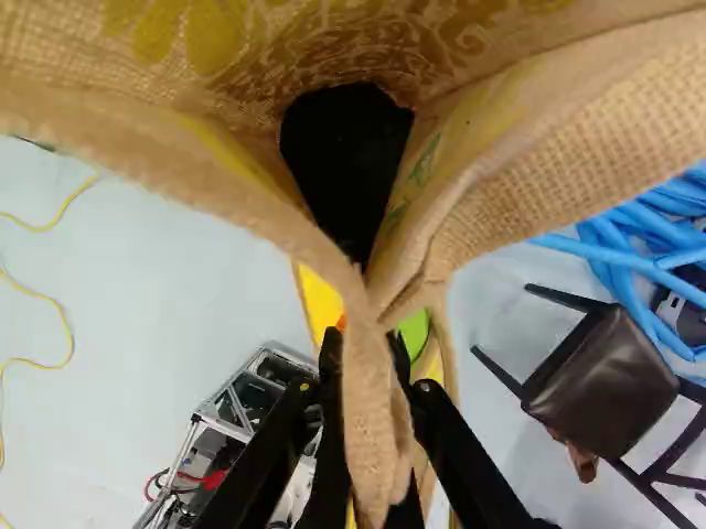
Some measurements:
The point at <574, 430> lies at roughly 824 millimetres from the camera.
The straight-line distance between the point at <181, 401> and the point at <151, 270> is 639 millimetres.
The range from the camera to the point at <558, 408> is 808 millimetres.
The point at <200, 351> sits 1230 millimetres from the camera.
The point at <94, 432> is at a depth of 1266 millimetres.
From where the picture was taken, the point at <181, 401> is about 1255 millimetres away.
